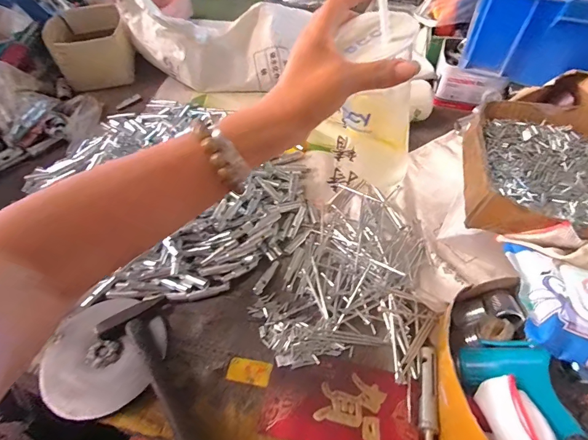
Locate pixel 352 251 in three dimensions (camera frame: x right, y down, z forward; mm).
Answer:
(75, 41, 466)

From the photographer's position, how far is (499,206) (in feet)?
1.165

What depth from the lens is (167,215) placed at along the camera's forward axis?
30.1 cm

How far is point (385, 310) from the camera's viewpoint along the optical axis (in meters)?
0.404

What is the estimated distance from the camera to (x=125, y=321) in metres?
0.406

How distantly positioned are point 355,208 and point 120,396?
370mm

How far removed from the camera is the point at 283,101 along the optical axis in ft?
0.926

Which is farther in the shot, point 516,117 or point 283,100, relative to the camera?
point 516,117

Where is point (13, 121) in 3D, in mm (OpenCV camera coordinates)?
(-477, -167, 612)

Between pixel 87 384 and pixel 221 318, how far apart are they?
150 millimetres

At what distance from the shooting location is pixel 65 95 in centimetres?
71.9

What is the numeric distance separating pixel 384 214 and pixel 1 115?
2.184 feet

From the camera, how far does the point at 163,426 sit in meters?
0.353

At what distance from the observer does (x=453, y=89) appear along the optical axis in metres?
0.646

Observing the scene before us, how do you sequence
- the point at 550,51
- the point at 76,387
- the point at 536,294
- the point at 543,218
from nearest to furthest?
the point at 536,294, the point at 543,218, the point at 76,387, the point at 550,51

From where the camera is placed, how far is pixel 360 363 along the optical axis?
0.390 metres

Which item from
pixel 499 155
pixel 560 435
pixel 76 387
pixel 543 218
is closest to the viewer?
pixel 560 435

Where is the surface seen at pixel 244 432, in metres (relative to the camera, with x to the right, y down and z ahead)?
(-0.048, 0.206, 0.348)

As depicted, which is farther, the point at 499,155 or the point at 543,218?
the point at 499,155

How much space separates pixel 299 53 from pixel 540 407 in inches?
13.56

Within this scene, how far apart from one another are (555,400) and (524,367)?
28 mm

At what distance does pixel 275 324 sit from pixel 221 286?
0.085 meters
